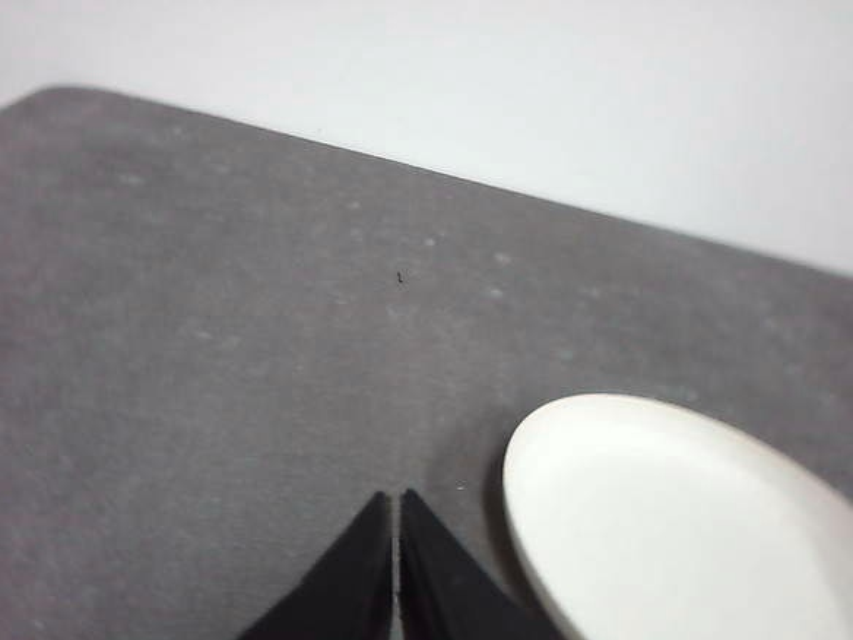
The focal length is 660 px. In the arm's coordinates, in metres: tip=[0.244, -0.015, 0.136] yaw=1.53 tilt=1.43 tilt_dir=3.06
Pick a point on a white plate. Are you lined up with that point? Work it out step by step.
White plate: pixel (679, 555)
Going straight down, the gripper lands: below the image
Gap right in the image ≈ 0.167 m
Gap up in the image ≈ 0.134 m
Image right, in the arm's axes = (cos(yaw), sin(yaw)) = (cos(1.53), sin(1.53)) = (0.041, 0.999)
Image up, in the arm's axes = (-sin(yaw), cos(yaw)) = (-0.999, 0.041)
Move = gap right · image right + gap up · image up = 0.167 · (0.041, 0.999) + 0.134 · (-0.999, 0.041) = (-0.127, 0.172) m
Target = tip + move = (0.244, -0.015) + (-0.127, 0.172) = (0.117, 0.157) m
Distance to move = √((-0.127)² + 0.172²) = 0.214 m
Lined up (within 0.02 m)? 0.214 ≥ 0.02, so no
